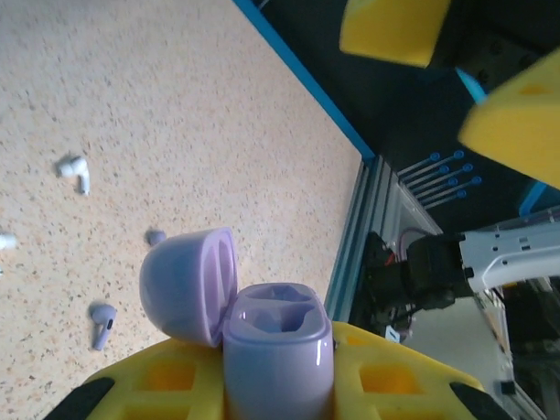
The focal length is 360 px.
[INFO] distance camera to pixel [48, 241]: 10.6 in.
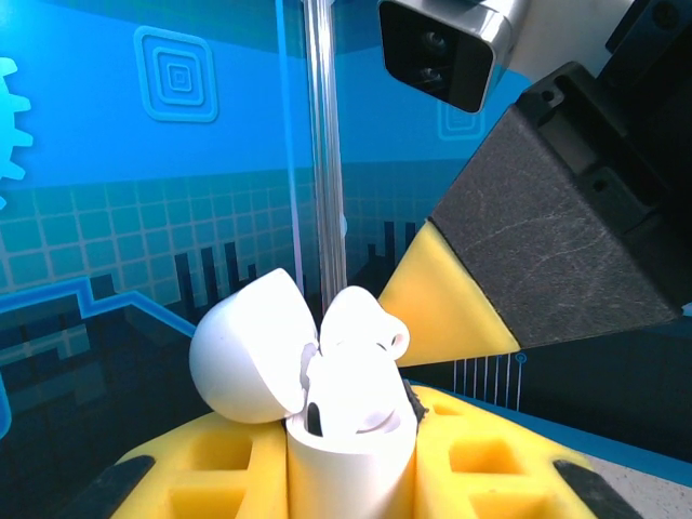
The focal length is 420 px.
[INFO] distance camera to pixel [305, 167]: 30.7 in.
